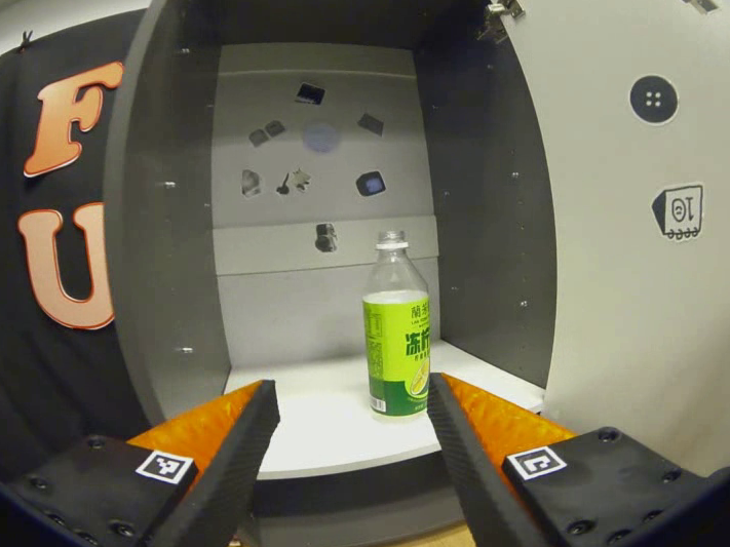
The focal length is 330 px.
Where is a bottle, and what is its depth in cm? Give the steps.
Pixel: (397, 333)
Edge pixels: (364, 325), (431, 321)
Apparent size = √((431 - 364)² + (325 - 321)²) = 67 px
Real size ≈ 6.1 cm
Distance from the camera = focal length × real size / apparent size = 330 × 6.1 / 67 = 30.0 cm
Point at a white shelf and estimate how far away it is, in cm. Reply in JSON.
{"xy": [321, 436], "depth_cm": 25.8}
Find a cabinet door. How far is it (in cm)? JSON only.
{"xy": [619, 199], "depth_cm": 18.8}
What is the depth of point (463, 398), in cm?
11.6
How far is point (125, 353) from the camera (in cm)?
17.2
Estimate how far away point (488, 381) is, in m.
0.339
